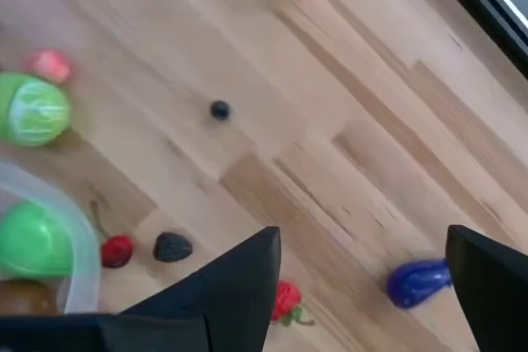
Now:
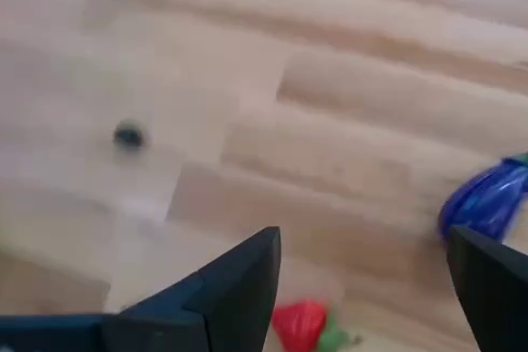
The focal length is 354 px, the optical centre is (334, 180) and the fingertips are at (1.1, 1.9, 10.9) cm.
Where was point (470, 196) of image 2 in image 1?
[415, 272]
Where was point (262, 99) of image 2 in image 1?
[322, 136]
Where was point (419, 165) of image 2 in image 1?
[394, 232]
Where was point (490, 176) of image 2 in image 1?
[432, 266]
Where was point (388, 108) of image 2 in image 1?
[395, 186]
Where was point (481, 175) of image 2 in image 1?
[427, 263]
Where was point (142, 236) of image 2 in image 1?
[196, 184]
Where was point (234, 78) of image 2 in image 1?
[311, 111]
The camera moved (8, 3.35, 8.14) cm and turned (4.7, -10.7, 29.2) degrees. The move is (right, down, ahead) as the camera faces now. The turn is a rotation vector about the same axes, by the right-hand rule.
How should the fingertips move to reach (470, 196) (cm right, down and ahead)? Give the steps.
In image 1: (415, 272)
Lens distortion: small
Without the rotation = (415, 272) rotated by (-4.7, 10.7, -29.2) degrees = (535, 236)
Shift in x = 535 - 470 = 65 px
Pixels from centre = 535 - 334 = 201 px
Depth = (focal length * move right - pixels from centre * move ahead) / shift = (354 * 8 - 201 * 8.14) / 65 = (2832 - 1636.14) / 65 = 1195.86 / 65 = 18.4 cm
Right of the camera = (x - centre x) * depth / focal length = (470 - 334) * 18.4 / 354 = 7.1 cm
Down from the camera = (y - centre y) * depth / focal length = (196 - 180) * 18.4 / 354 = 0.8 cm
From the fingertips = (right, down, depth) - fingertips = (7.1, 0.8, 18.4) - (1.1, 1.9, 10.9) = (6.0, -1.1, 7.5) cm
Would closing now pinch that exact spot? no
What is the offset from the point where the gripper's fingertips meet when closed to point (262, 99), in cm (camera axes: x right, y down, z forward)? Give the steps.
In image 1: (322, 136)
Lens distortion: small
Without the rotation = (322, 136) rotated by (-4.7, 10.7, -29.2) degrees = (373, 159)
Shift in x = 373 - 262 = 111 px
Pixels from centre = 373 - 334 = 39 px
Depth = (focal length * move right - pixels from centre * move ahead) / shift = (354 * 8 - 39 * 8.14) / 111 = (2832 - 317.46) / 111 = 2514.54 / 111 = 22.7 cm
Right of the camera = (x - centre x) * depth / focal length = (262 - 334) * 22.7 / 354 = -4.6 cm
Down from the camera = (y - centre y) * depth / focal length = (99 - 180) * 22.7 / 354 = -5.2 cm
From the fingertips = (right, down, depth) - fingertips = (-4.6, -5.2, 22.7) - (1.1, 1.9, 10.9) = (-5.7, -7.1, 11.8) cm
Would closing now pinch that exact spot? no
